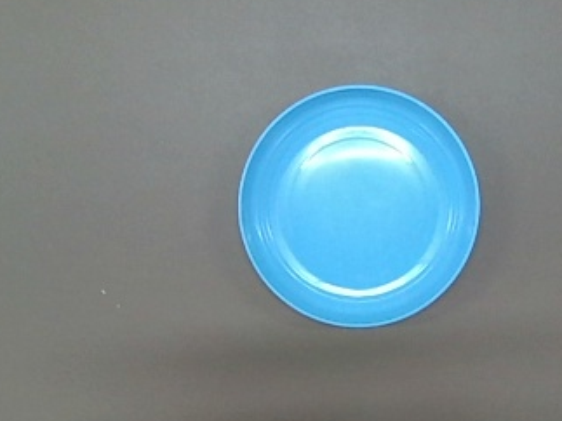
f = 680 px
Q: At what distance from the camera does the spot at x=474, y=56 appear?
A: 56.3 cm
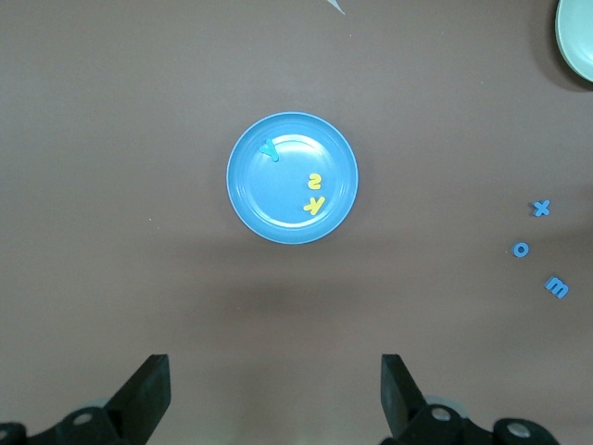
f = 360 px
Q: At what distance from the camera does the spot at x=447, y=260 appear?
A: 59.3 cm
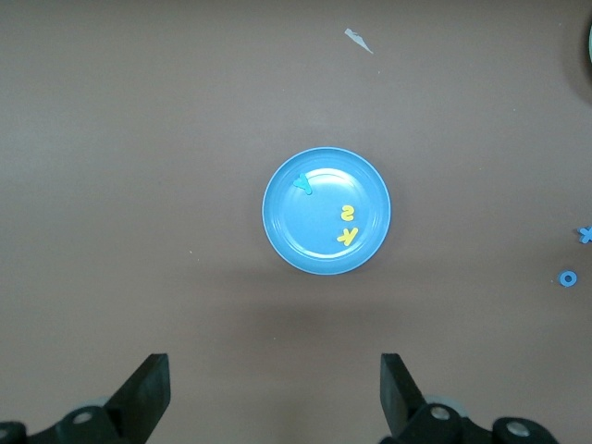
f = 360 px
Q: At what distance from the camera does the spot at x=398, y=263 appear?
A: 57.6 cm
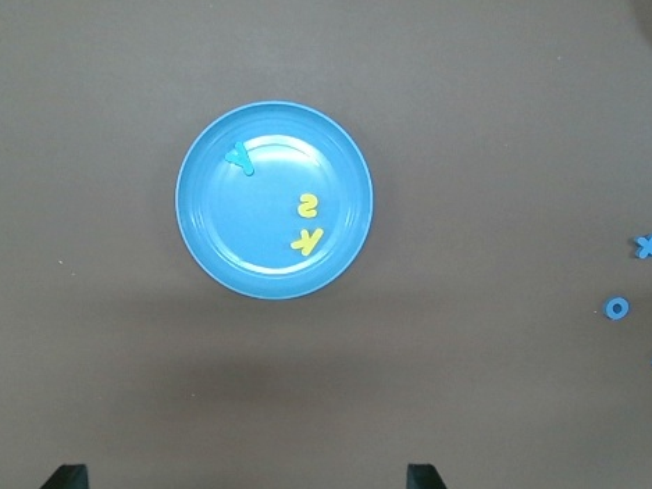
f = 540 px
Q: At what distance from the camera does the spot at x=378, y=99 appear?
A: 56.1 cm
